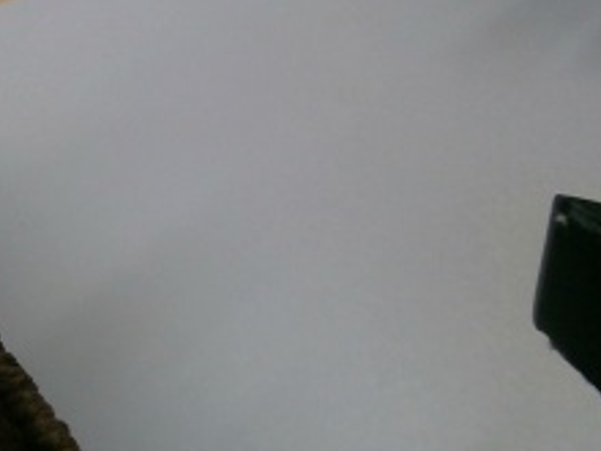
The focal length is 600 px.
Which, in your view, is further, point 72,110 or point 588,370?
point 72,110

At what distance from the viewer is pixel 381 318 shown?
0.887ft

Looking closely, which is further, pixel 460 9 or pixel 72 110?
pixel 460 9

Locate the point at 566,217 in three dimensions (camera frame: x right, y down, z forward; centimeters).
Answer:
(3.7, -0.1, 9.3)

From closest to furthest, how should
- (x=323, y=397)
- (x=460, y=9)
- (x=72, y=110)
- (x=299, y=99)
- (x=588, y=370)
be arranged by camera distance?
(x=588, y=370) < (x=323, y=397) < (x=72, y=110) < (x=299, y=99) < (x=460, y=9)

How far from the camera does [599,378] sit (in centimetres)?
9.1

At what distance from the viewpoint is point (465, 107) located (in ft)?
1.223

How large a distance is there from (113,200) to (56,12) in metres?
0.161

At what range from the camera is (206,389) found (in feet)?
0.761

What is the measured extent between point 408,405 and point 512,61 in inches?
10.31

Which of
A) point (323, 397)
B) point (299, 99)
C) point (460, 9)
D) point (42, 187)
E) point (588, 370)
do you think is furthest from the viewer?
point (460, 9)

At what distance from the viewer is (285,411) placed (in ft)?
0.769

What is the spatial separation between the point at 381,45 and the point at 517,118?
0.095m

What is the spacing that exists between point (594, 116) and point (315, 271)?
0.225 meters

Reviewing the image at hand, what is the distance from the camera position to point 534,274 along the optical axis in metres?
0.305

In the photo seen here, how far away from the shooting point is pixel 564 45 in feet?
1.433

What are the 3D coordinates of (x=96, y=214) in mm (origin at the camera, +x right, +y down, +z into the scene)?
(-96, -5, 268)

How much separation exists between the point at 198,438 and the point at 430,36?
0.309m

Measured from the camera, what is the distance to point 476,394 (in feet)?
0.851

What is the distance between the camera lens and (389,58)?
389 mm

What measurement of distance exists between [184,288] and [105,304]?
0.114 ft

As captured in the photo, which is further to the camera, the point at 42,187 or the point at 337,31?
the point at 337,31

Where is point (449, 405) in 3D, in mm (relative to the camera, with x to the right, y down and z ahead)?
(57, 71, 253)
